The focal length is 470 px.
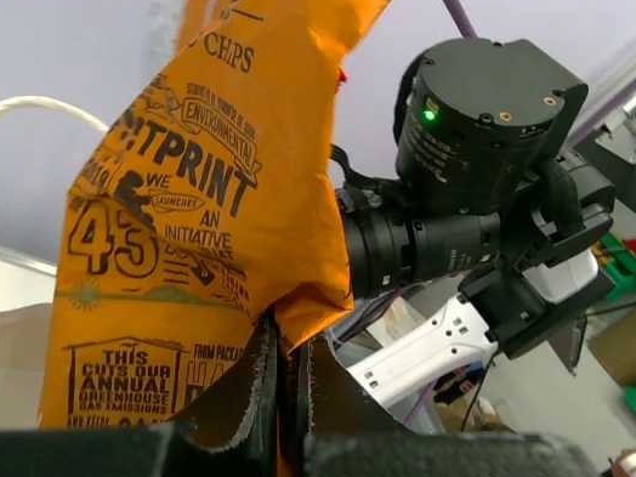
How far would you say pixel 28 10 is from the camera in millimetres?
452

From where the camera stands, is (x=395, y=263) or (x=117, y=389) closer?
(x=117, y=389)

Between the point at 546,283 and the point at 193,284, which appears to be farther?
the point at 546,283

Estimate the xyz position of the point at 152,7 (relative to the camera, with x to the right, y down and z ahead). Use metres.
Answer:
(-0.168, -0.234, 0.481)

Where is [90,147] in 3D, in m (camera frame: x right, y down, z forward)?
(-0.266, -0.106, 0.555)

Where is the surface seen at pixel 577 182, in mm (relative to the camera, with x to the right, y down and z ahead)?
(137, -29, 247)

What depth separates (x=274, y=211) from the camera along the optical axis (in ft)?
0.390

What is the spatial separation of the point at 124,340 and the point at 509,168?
154 mm

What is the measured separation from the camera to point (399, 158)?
217 millimetres

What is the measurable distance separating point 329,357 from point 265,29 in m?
0.081

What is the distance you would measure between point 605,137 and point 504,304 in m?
0.447

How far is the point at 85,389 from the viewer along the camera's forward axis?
145mm

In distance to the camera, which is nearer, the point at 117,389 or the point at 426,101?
the point at 117,389

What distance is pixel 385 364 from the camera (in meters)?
0.474

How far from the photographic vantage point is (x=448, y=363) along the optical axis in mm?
464

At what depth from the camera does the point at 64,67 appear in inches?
19.42

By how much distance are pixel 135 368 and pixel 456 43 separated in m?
0.169

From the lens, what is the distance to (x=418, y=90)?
18.5 cm

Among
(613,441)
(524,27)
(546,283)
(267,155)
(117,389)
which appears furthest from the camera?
(613,441)

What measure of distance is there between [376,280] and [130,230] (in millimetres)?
117

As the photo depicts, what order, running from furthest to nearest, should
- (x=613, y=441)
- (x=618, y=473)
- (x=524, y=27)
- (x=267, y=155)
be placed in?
(x=613, y=441) > (x=618, y=473) > (x=524, y=27) > (x=267, y=155)

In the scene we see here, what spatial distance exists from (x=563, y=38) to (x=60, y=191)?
665mm

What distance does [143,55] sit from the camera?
50.8cm
